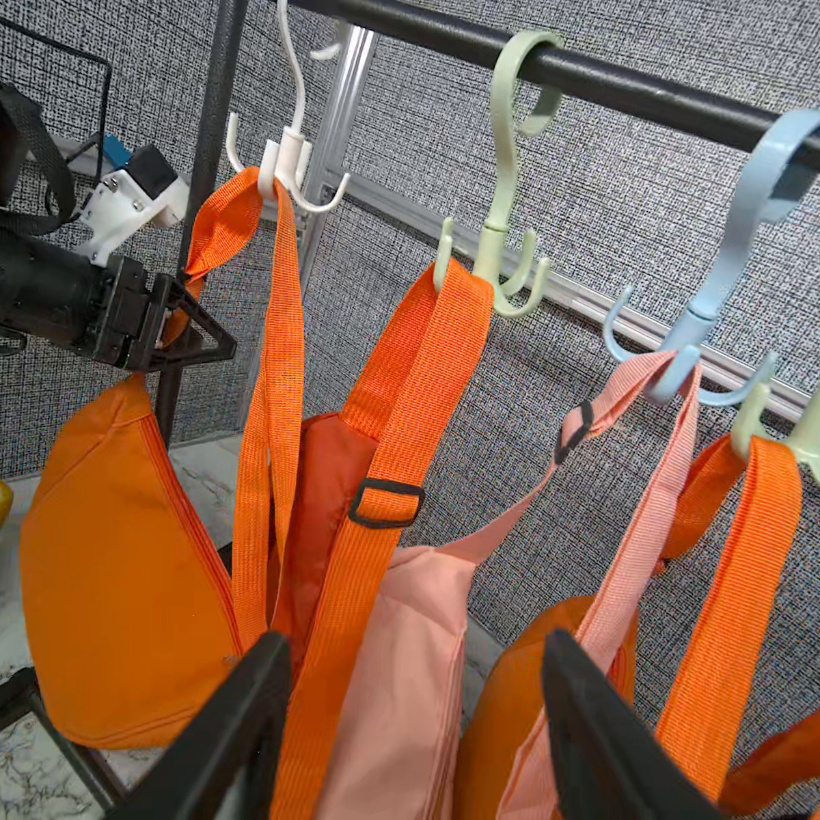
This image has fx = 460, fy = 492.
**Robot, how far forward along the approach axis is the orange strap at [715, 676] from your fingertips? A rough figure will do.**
65 mm

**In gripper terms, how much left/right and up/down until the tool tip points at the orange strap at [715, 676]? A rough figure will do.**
126 mm right, 100 mm down

